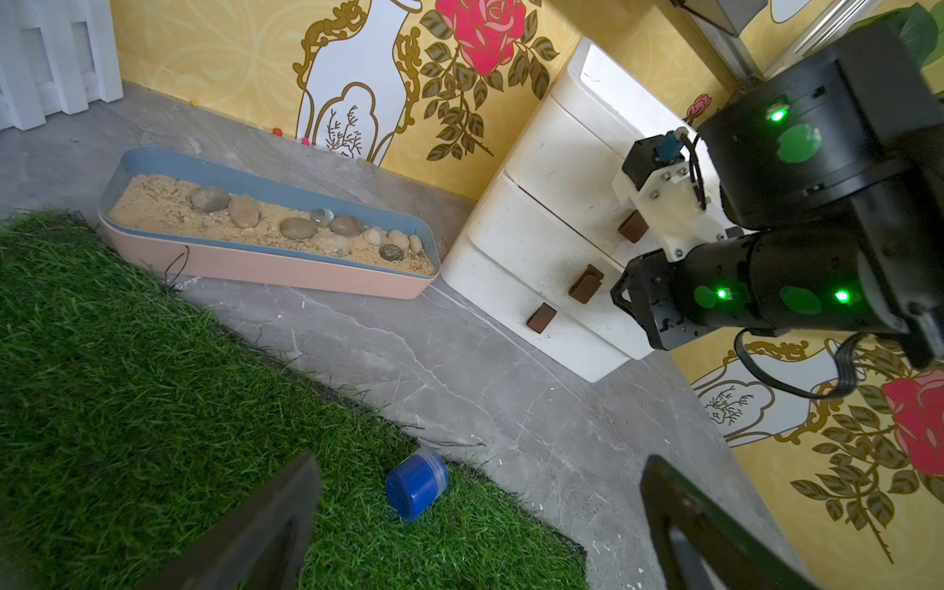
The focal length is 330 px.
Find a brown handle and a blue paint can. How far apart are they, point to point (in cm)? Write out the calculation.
Brown handle: at (586, 282), depth ≈ 36.8 cm
Blue paint can: at (416, 484), depth ≈ 22.3 cm
Offset across the image ≈ 20.9 cm
Depth offset = 36.8 - 22.3 = 14.5 cm
Distance = sqrt(offset across the image^2 + depth offset^2) = sqrt(20.9^2 + 14.5^2) = 25.4 cm
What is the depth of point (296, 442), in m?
0.225
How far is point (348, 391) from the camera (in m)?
0.274
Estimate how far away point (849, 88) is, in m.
0.159
